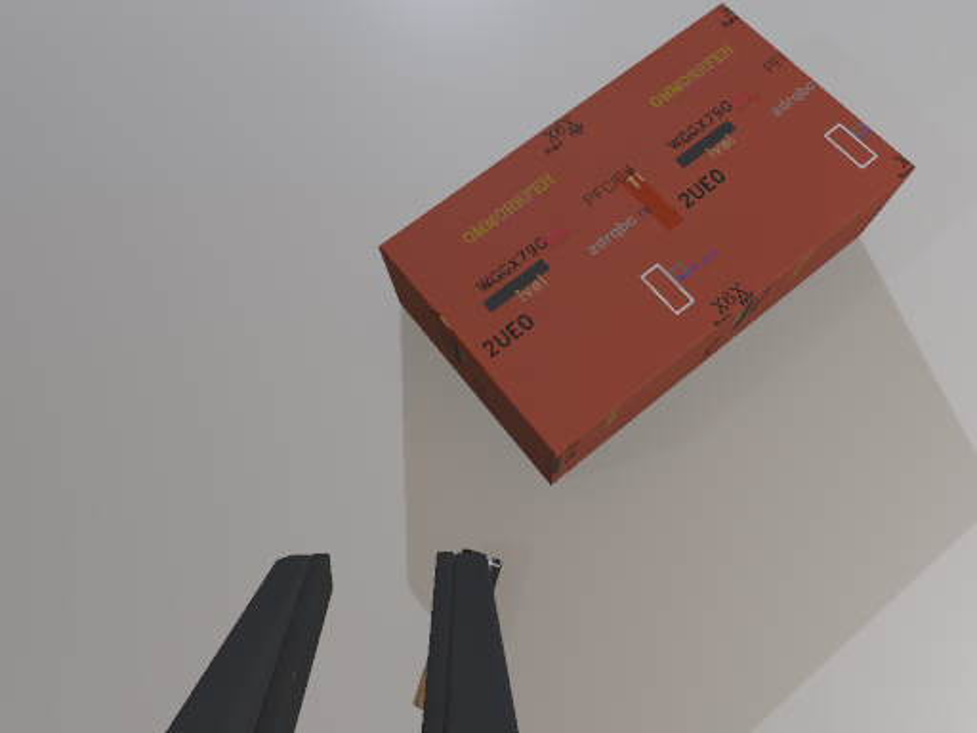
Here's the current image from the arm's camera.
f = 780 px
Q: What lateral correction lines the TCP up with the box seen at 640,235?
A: 76 mm right or so.
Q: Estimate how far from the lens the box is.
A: Around 325 mm.
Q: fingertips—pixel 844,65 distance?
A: Around 438 mm, I'd say.
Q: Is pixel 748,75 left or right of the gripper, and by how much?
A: Looks like 129 mm right.
